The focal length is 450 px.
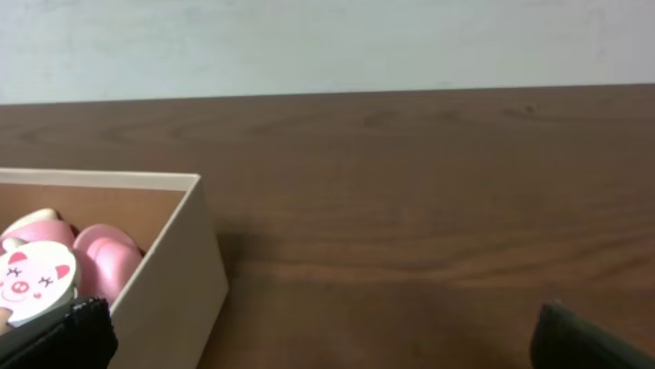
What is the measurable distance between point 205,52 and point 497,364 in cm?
50.5

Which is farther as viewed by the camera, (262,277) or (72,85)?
(72,85)

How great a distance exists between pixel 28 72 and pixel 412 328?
25.31 inches

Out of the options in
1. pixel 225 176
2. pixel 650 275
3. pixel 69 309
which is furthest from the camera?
pixel 225 176

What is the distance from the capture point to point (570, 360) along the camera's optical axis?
0.284ft

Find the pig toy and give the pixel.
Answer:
[24,277]

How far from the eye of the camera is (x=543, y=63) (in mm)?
575

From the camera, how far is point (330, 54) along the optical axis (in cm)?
58.2

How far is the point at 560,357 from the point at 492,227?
0.290 metres

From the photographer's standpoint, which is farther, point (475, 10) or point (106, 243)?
point (475, 10)

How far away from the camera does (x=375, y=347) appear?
0.280 m

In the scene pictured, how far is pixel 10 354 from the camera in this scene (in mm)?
68

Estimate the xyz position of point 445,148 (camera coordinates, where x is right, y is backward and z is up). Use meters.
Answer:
(0.124, -0.471, 0.038)

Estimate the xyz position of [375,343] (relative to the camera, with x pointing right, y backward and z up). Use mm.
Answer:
(30, -283, -100)

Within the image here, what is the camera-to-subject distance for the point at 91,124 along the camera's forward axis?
1.892 ft

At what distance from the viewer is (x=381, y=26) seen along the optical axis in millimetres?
559

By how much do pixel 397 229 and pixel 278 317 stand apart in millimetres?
125

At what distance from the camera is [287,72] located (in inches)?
23.63
